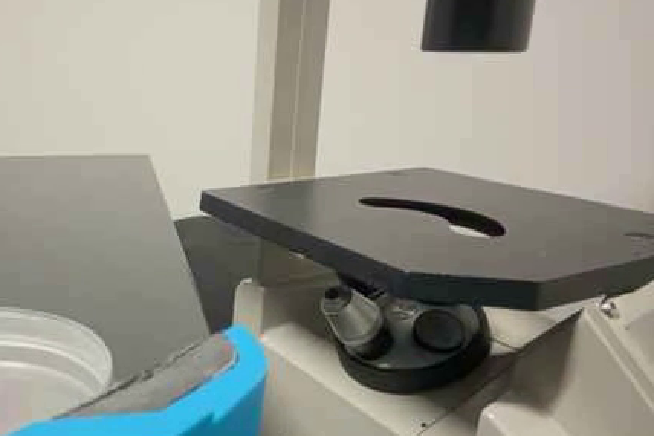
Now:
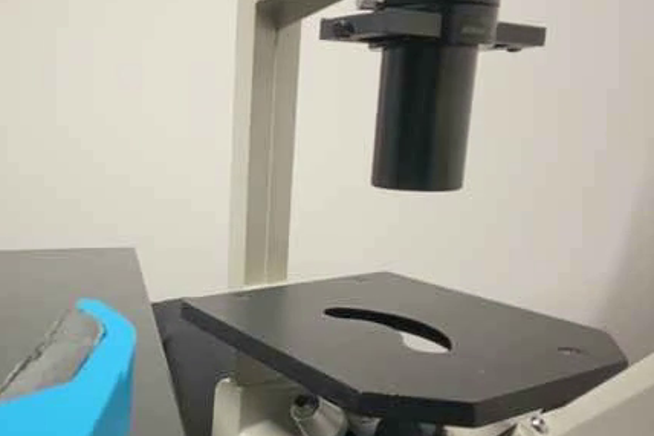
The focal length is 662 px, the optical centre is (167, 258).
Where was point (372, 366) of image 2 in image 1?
[417, 248]
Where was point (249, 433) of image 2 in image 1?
[272, 335]
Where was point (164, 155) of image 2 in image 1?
[180, 62]
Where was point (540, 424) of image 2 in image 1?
[610, 308]
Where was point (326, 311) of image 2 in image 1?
[361, 201]
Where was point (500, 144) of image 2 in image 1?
[542, 48]
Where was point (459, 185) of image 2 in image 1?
[523, 47]
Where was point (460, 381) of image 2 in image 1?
[520, 262]
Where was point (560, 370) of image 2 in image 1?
[631, 253]
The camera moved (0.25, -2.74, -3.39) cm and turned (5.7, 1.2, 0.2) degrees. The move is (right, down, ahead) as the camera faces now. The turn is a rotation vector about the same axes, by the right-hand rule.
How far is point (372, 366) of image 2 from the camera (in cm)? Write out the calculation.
Match in image 1: (417, 248)
Lens distortion: small
With the camera's turn undone = (417, 248) rotated by (-5.7, -1.2, -0.2) degrees = (402, 313)
Shift in y = 313 − 366 = -53 px
Pixels from centre = 313 − 258 = 55 px
Depth = (focal length × move down − pixels from centre × move ahead) ÷ shift = (662 × (-2.74) − 55 × (-3.39)) ÷ (-53) = (-1813.88 − (-186.45)) ÷ (-53) = -1627.43 ÷ (-53) = 30.7 cm
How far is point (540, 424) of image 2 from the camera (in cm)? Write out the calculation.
Match in image 1: (610, 308)
Lens distortion: too large to triangulate
Depth ≈ 28.7 cm
